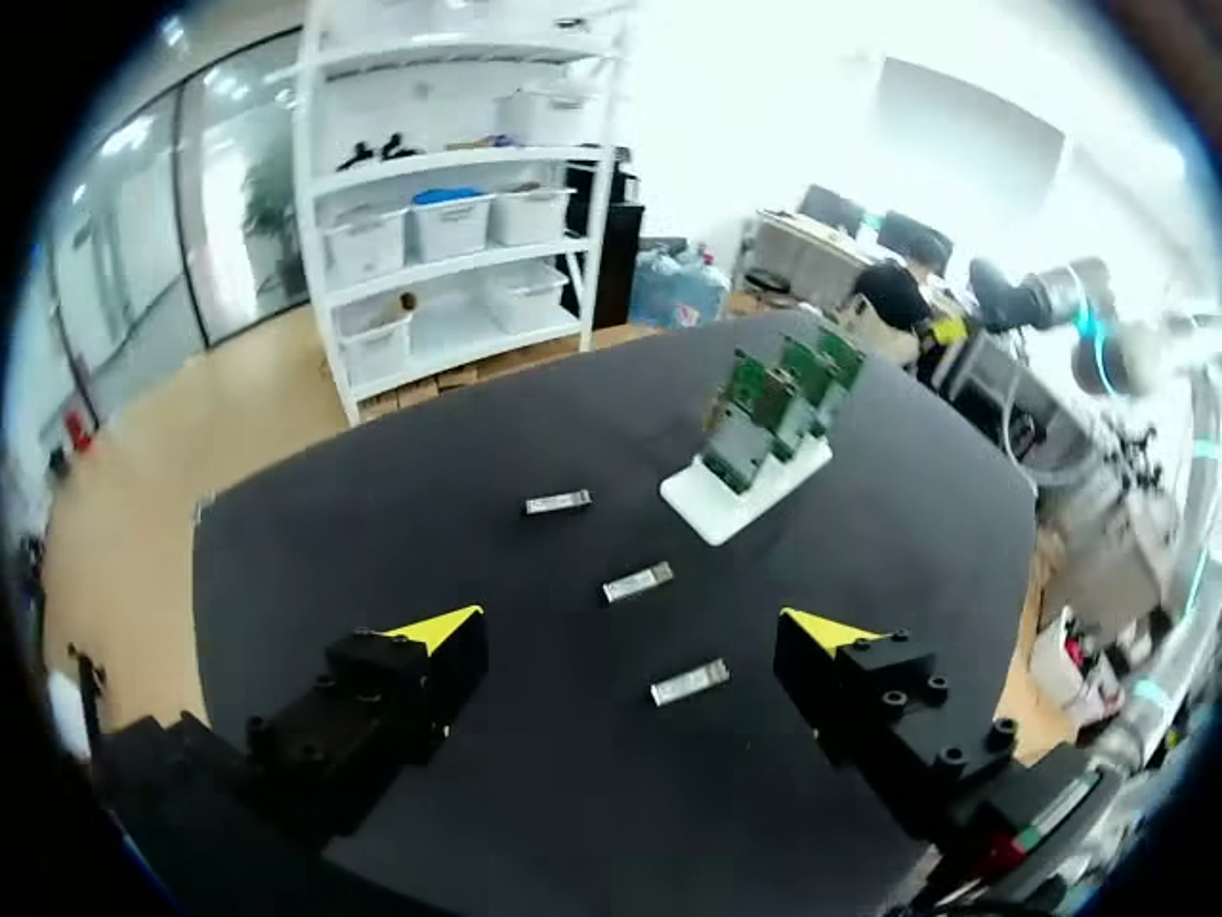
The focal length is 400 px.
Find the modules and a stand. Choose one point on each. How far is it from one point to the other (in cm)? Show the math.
Modules: at (642, 581), depth ≈ 30.4 cm
Stand: at (741, 505), depth ≈ 38.0 cm
Difference in the image plane ≈ 11.2 cm
Depth difference = 38.0 - 30.4 = 7.6 cm
Straight-line distance = sqrt(difference in the image plane^2 + depth difference^2) = sqrt(11.2^2 + 7.6^2) = 13.5 cm
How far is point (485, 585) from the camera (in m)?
0.289
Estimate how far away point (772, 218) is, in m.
2.348
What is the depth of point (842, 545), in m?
0.363
